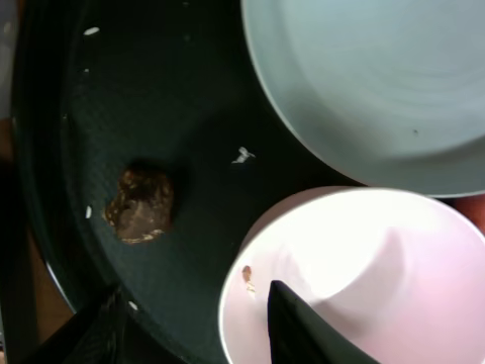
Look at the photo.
- What distance lies between the pinkish-white bowl located at (380, 282) and the tips of the gripper in centimetres? Digits only.
= 12.9
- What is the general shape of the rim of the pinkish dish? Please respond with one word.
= Round
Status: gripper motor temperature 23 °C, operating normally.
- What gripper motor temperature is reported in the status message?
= The reported gripper motor temperature is 23 °C.
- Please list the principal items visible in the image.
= Two pale bowls, a black tray, a brown lump and dark gripper fingers
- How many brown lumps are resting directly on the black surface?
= One brown lump
